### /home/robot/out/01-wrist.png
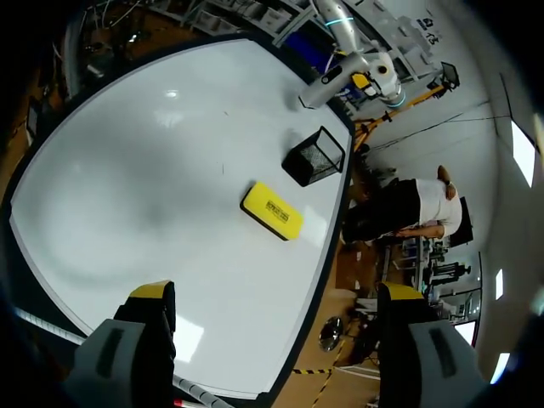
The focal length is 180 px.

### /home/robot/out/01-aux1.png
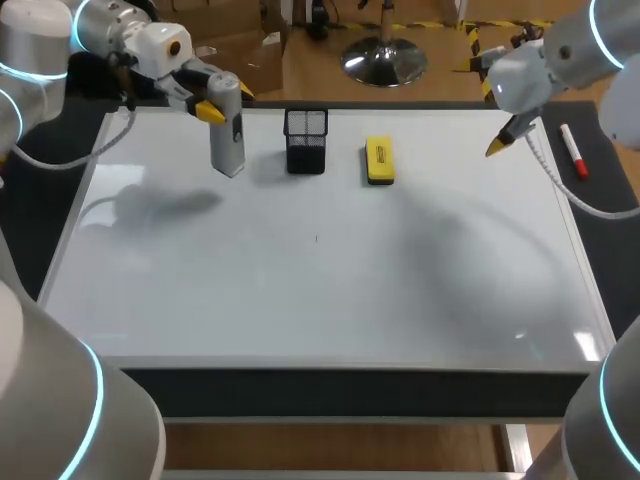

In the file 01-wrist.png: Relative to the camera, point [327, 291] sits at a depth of 144.3 centimeters.
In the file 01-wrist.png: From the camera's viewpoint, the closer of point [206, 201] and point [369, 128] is point [206, 201].
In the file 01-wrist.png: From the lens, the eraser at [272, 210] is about 28.9 centimeters away.
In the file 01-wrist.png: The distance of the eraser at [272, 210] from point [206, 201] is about 10.4 centimeters.
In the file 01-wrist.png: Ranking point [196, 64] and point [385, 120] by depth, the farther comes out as point [385, 120].
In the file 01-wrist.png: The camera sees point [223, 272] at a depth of 24.0 centimeters.
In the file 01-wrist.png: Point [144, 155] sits 20.6 centimeters from the camera.
